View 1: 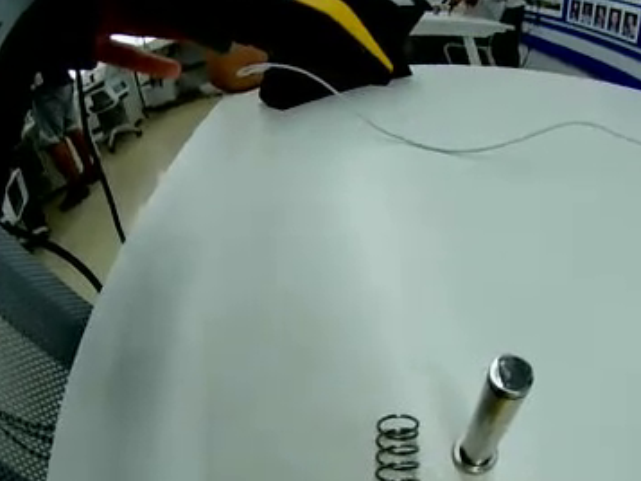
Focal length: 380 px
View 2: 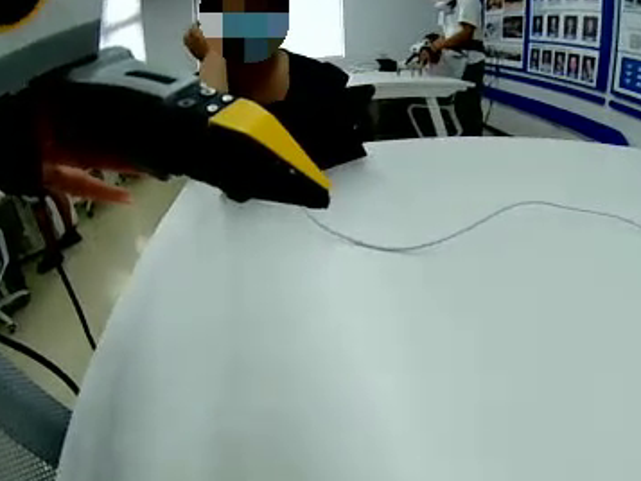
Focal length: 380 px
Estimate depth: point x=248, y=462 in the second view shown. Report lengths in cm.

16.9 cm

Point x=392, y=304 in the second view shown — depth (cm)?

26.4 cm

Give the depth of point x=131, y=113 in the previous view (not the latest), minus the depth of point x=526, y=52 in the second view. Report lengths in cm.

82.9 cm

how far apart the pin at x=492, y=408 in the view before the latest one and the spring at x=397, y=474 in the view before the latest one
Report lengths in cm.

5.4 cm

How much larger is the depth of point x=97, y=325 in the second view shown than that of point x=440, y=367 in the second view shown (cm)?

154.0 cm

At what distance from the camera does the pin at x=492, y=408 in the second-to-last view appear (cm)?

8.0 cm

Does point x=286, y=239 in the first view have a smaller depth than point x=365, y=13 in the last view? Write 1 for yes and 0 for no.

1

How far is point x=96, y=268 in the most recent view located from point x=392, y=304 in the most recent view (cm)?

266.1 cm

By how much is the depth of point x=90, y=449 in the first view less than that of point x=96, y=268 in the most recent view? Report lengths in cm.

221.2 cm

